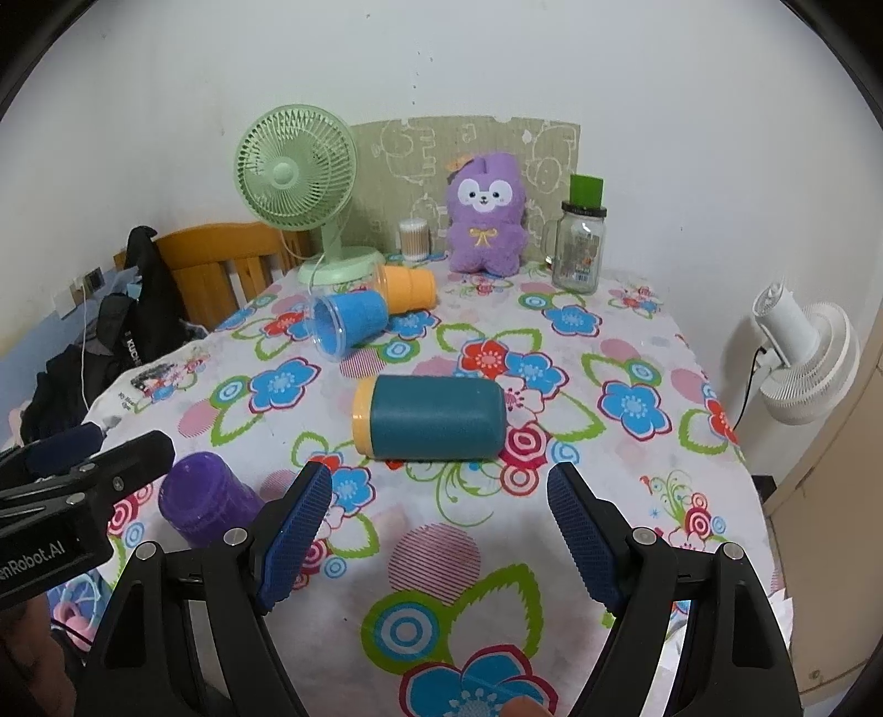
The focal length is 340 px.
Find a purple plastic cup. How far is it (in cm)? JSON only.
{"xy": [203, 501], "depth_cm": 14.2}
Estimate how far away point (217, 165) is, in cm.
60.1
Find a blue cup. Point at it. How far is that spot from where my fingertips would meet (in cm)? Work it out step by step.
Where the fingertips would meet: pixel (441, 470), depth ≈ 12.9 cm
Blue cup: pixel (345, 322), depth ≈ 34.5 cm
Forward = object depth − fingertip depth = 34.5 − 12.9 = 21.6 cm
Right of the fingertips ≈ -10.0 cm
Down from the fingertips ≈ -9.4 cm
Straight-line distance = √(forward² + right² + down²) = √(21.6² + (-10.0)² + (-9.4)²) = 25.6 cm
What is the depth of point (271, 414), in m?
0.309
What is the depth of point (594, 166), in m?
0.485
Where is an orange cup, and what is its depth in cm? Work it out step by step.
Pixel: (406, 289)
Edges: (405, 267), (405, 312)
Size in pixels = 312 − 267 = 45 px
Actual size ≈ 5.9 cm
Depth = focal length × actual size ÷ size in pixels = 340 × 5.9 ÷ 45 = 44.6 cm
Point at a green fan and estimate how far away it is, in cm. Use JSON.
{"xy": [296, 158], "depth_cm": 39.3}
